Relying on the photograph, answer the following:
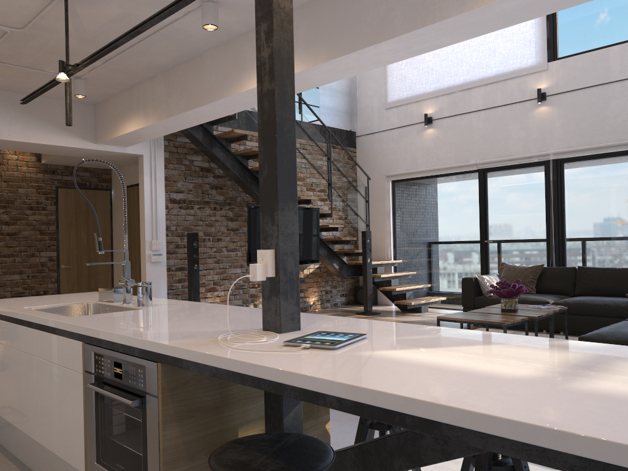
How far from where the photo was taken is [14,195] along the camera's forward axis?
23.5 feet

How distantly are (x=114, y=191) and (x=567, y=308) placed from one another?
6228mm

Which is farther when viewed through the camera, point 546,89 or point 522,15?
point 546,89

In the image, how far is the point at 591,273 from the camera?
623cm

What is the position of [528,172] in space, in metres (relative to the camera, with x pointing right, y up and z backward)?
(2.89, 0.96, -7.31)

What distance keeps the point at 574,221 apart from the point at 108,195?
255 inches

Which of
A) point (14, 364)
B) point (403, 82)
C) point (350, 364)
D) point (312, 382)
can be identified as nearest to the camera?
point (312, 382)

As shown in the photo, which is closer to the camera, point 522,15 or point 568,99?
point 522,15

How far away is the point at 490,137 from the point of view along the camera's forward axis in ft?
24.9

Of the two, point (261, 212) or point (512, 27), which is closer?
point (261, 212)

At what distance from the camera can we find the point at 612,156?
656 cm

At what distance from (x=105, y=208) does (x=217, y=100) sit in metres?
4.26

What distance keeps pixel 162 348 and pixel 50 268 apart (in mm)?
6495

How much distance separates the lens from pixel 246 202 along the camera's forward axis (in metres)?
7.66

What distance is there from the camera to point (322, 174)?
7.37 meters

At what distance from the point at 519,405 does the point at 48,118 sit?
601cm

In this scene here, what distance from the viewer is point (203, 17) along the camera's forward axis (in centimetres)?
360

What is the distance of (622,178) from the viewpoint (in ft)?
21.4

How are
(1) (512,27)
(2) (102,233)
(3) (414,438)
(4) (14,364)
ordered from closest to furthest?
(3) (414,438)
(4) (14,364)
(1) (512,27)
(2) (102,233)

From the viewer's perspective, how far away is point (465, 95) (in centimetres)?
787

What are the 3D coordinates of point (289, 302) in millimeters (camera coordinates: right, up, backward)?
(-86, -209, -1932)

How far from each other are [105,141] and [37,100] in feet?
2.52

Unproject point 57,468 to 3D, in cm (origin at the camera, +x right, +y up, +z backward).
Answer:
(-129, -113, -274)
